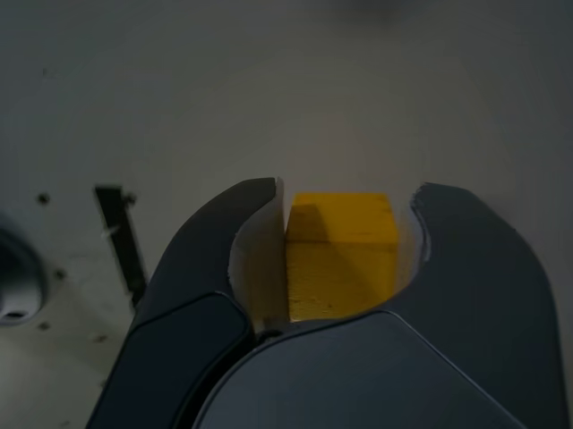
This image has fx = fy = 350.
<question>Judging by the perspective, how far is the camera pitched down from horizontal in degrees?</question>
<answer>approximately 61°</answer>
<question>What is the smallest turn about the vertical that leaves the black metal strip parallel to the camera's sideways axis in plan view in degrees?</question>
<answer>approximately 87°</answer>
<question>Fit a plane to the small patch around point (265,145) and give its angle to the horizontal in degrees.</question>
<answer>approximately 0°</answer>
